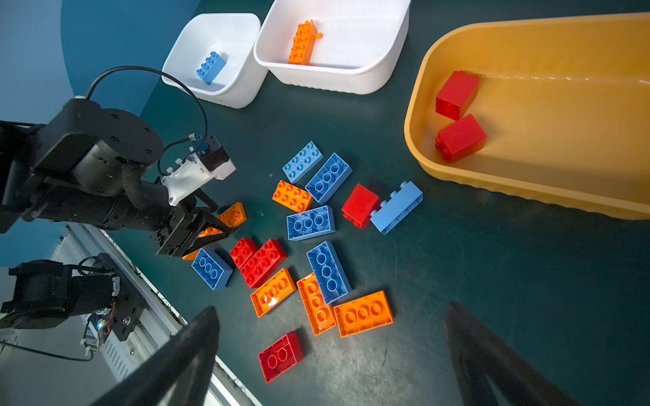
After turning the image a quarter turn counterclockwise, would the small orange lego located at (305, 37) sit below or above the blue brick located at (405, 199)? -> below
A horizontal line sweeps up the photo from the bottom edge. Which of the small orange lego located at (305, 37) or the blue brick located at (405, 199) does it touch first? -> the blue brick
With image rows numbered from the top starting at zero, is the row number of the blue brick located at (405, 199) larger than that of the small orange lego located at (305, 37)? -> yes
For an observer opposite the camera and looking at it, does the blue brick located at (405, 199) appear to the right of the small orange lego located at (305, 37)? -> no
